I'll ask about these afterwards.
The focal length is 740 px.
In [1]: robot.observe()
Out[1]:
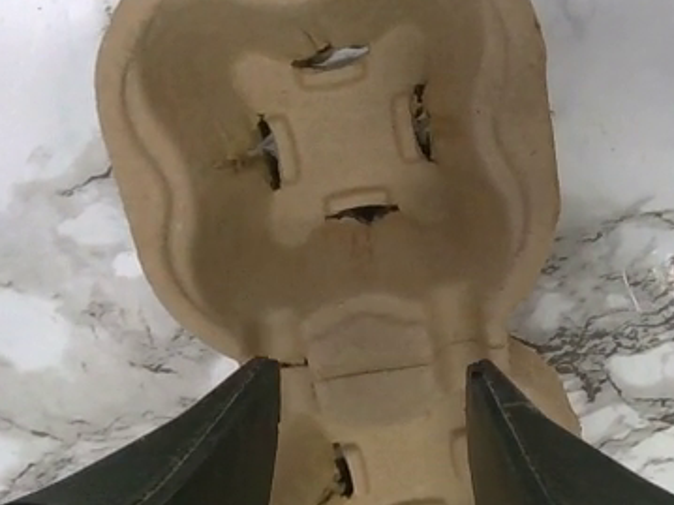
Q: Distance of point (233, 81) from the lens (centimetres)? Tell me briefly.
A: Point (233, 81) sits about 21.0cm away.
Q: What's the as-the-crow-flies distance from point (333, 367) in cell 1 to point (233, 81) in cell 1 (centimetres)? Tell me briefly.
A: Around 8.4cm, point to point.
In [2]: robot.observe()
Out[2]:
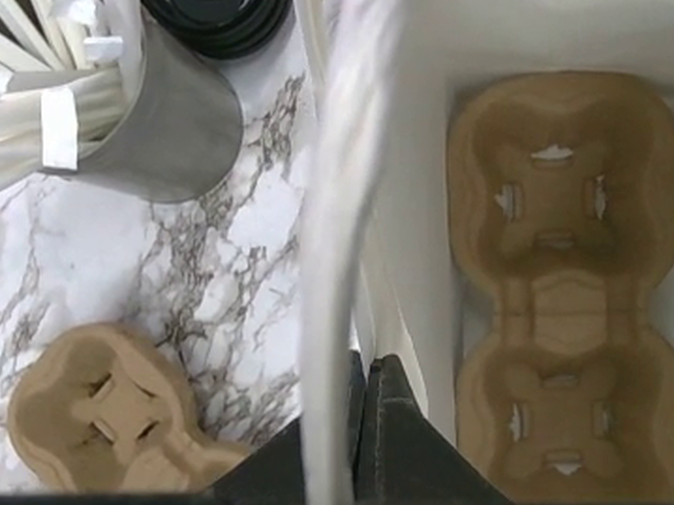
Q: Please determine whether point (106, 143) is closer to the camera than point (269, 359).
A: Yes
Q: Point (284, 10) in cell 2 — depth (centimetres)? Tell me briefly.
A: 50.0cm, roughly.
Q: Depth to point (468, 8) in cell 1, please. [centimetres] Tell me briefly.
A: Roughly 16.9cm.
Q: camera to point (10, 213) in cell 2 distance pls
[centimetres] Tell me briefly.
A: Roughly 55.3cm.
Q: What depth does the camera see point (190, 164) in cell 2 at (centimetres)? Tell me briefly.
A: It's about 47.6cm away.
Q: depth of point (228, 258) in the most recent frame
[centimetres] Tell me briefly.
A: Point (228, 258) in the most recent frame sits about 52.3cm away.
